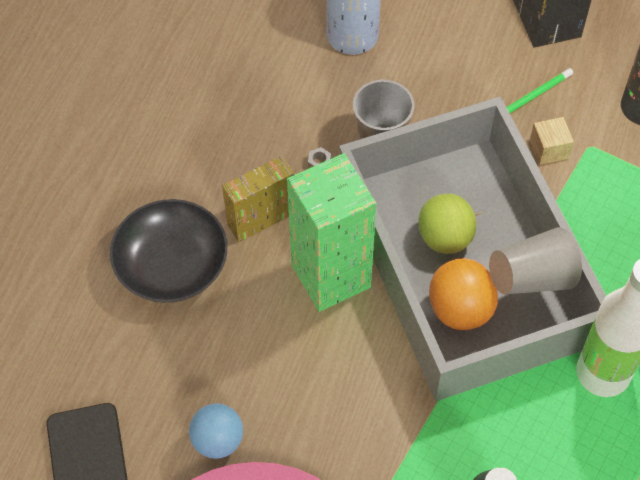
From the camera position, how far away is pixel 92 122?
1.59 m

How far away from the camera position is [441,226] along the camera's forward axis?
1446mm

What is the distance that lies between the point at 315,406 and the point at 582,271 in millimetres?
323

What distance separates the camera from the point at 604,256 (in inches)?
59.01

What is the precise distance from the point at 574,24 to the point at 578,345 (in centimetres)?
43.7

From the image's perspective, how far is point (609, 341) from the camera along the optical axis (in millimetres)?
1309

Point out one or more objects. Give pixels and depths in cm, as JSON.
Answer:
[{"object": "ball", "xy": [216, 430], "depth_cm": 133.8}]

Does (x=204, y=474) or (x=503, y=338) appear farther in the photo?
(x=503, y=338)

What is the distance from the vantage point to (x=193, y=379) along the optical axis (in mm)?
1426

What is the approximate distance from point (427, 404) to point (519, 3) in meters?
0.56

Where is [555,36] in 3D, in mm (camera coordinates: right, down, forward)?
(296, -255, 1638)

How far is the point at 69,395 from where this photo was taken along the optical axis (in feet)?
4.65

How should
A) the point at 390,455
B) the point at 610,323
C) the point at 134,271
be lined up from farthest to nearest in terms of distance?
the point at 134,271 > the point at 390,455 > the point at 610,323

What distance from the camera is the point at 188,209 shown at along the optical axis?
4.941 ft

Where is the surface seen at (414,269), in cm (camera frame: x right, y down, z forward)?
(10.8, 3.4, 148.8)

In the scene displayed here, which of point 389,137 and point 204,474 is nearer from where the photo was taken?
point 204,474

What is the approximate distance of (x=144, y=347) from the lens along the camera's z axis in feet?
4.74

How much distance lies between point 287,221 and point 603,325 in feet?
1.33
